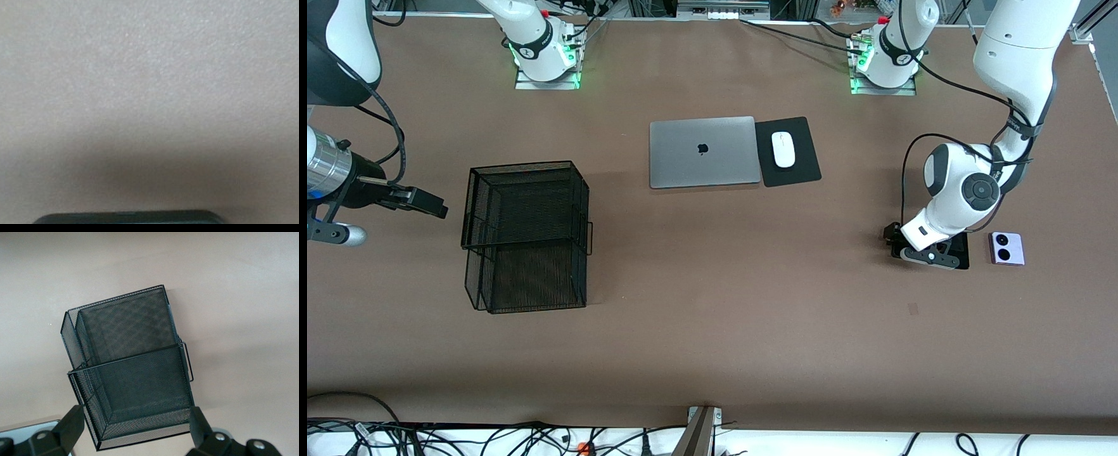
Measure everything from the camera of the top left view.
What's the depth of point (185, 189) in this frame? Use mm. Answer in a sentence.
Looking through the camera, point (185, 189) is about 143 mm away.
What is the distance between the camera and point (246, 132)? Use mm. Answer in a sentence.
Point (246, 132) sits 141 mm from the camera.
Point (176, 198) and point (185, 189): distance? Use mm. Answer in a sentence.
The real-world distance between point (176, 198) and point (185, 189) is approximately 5 mm.
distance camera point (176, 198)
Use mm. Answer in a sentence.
The distance between the camera and point (176, 198) comes out to 143 mm.
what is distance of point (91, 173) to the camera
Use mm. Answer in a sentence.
Relative to the camera, point (91, 173) sits at a depth of 144 mm.
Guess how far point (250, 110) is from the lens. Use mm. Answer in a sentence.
The photo places point (250, 110) at a depth of 141 mm.
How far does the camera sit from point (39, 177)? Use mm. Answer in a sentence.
Point (39, 177) lies at roughly 145 mm from the camera.
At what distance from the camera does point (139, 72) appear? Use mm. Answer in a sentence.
From the lens, point (139, 72) is about 143 mm away.
